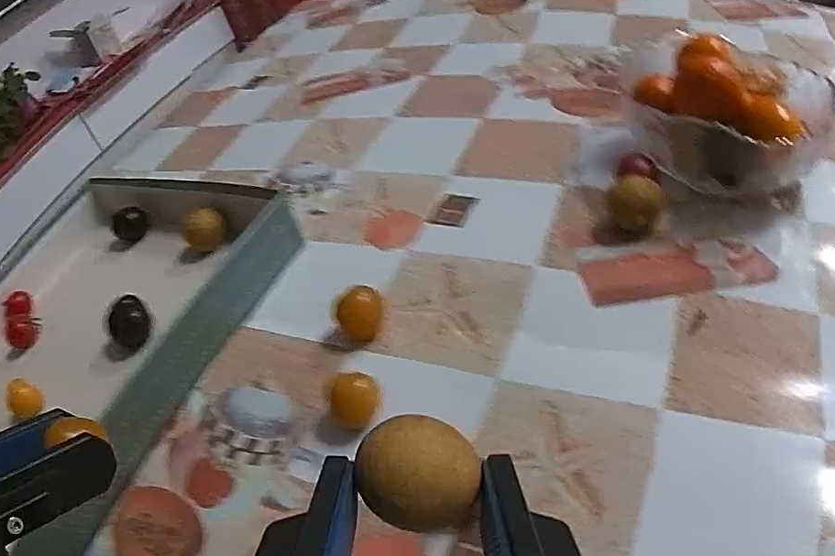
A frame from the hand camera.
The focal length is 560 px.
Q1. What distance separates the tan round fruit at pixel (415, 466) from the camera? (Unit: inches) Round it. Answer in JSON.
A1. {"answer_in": 4}

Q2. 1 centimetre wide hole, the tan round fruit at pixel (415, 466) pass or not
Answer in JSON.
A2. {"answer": false}

